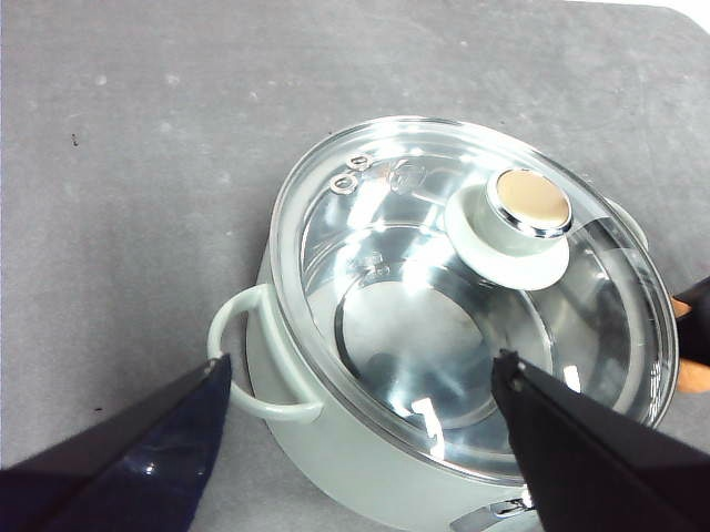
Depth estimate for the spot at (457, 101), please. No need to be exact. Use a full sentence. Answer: Seen from the camera, the spot at (457, 101) lies at a depth of 61 centimetres.
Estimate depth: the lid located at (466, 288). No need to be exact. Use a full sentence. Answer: The camera sees the lid located at (466, 288) at a depth of 40 centimetres.
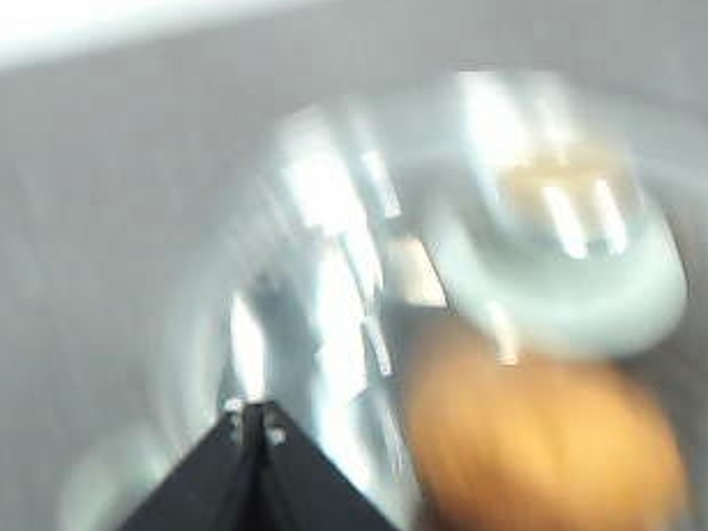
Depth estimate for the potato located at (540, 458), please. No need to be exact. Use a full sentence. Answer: Seen from the camera, the potato located at (540, 458) lies at a depth of 37 centimetres.
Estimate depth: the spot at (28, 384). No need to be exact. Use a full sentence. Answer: The camera sees the spot at (28, 384) at a depth of 50 centimetres.
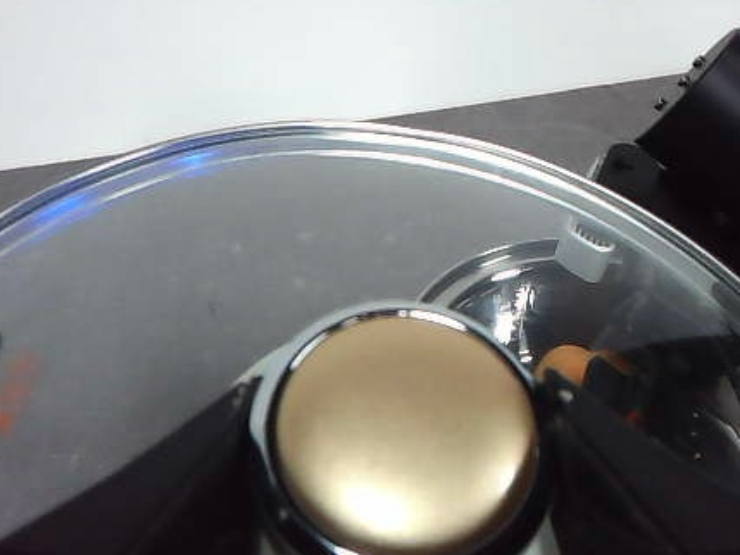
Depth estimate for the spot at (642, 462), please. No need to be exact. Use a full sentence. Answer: Seen from the camera, the spot at (642, 462) lies at a depth of 10 centimetres.
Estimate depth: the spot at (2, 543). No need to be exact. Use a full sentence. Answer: The camera sees the spot at (2, 543) at a depth of 8 centimetres.
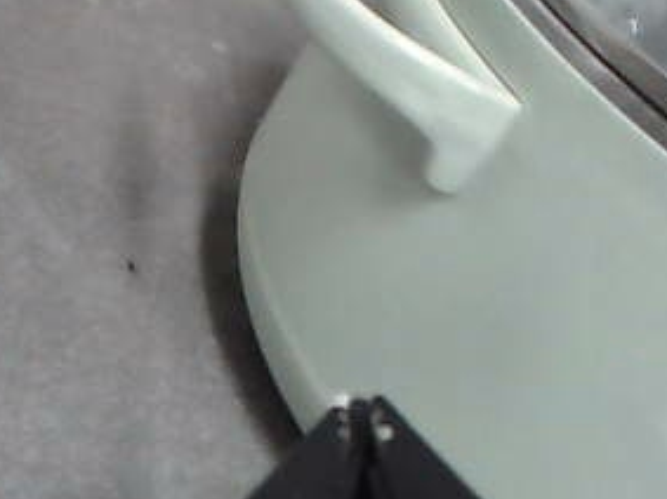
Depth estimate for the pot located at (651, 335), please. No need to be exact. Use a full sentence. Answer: Seen from the camera, the pot located at (651, 335) lies at a depth of 19 centimetres.
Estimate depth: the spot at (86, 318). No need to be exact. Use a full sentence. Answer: The camera sees the spot at (86, 318) at a depth of 28 centimetres.
